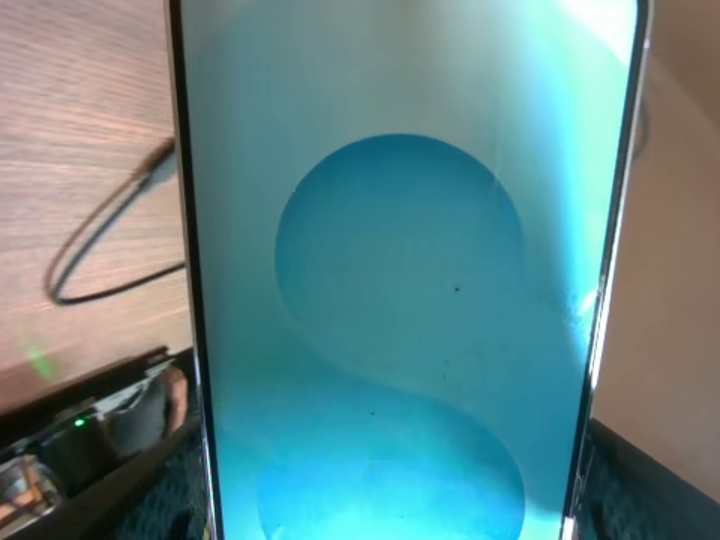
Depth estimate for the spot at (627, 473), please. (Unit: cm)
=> ~6.9 cm
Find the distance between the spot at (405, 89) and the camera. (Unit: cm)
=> ~7.2 cm
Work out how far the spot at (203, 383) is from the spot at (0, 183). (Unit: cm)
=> ~17.3 cm
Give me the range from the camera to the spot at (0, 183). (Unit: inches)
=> ~8.0 in
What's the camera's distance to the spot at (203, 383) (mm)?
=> ~89 mm
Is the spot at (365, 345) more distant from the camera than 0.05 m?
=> yep
